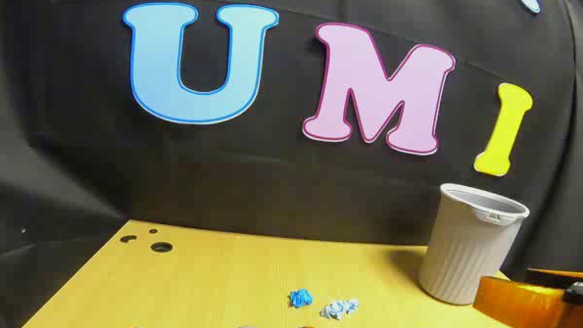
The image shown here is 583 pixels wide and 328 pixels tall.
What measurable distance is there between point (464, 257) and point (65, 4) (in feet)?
3.595

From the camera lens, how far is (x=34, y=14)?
49.0 centimetres

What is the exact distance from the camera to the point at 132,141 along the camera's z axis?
664 millimetres

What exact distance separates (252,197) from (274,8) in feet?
1.673

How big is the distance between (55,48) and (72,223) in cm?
52.5

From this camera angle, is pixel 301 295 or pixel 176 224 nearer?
pixel 301 295

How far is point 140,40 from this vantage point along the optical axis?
583 mm

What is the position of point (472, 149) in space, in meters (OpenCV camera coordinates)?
(0.504, -0.057, 0.761)

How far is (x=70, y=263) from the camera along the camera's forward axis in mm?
624

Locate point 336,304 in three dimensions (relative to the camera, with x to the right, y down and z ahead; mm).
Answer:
(99, 301, 543)

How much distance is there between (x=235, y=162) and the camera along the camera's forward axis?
727 millimetres

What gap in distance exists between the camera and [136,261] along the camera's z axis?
0.584 metres

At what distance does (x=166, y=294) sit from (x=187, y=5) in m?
0.675

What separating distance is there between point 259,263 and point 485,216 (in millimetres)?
505

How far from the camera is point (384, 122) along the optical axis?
2.370 ft

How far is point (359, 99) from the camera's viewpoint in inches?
27.49

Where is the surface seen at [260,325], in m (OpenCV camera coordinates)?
(-0.041, 0.307, 0.462)

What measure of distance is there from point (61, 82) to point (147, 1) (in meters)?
0.301

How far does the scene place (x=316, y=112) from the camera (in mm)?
703

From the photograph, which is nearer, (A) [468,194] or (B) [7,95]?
(B) [7,95]
